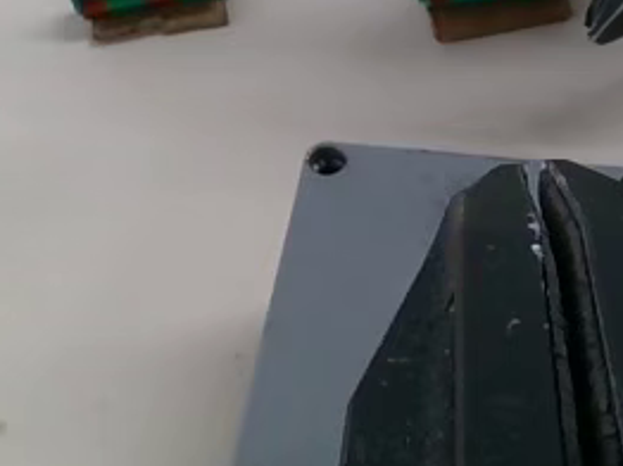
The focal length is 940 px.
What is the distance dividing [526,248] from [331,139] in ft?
0.63

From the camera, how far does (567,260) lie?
74 mm

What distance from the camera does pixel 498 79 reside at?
26.9 cm

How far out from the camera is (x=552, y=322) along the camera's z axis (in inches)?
2.72

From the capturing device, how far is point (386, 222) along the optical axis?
0.606ft

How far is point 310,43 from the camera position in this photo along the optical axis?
0.930 ft

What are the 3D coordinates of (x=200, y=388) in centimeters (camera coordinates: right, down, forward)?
(-2.5, 3.5, 22.7)

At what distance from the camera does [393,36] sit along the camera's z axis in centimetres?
28.2

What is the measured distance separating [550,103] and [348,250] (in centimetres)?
10.8

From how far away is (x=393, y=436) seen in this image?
64 mm

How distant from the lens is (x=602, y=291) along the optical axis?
6.8 cm

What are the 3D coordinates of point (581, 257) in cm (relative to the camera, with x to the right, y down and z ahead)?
(2.1, 0.2, 7.2)

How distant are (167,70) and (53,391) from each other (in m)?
0.10

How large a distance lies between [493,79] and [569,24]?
34 mm

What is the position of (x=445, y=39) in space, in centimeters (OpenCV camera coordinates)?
(4.0, -5.9, 27.8)

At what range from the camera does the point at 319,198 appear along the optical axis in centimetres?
18.9
